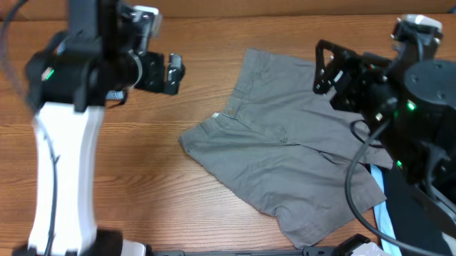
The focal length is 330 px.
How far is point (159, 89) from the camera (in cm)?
52.7
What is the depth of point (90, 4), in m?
0.39
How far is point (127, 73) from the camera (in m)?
0.47
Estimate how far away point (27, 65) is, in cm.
37.3
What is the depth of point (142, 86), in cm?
53.3
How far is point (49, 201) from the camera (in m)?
0.37
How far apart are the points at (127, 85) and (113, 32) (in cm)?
8.8
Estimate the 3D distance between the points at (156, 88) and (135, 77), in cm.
4.3
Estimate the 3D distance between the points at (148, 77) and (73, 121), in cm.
18.7
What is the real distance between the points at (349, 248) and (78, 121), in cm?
59.4
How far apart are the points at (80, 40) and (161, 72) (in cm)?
14.0
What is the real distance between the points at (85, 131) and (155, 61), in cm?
18.7
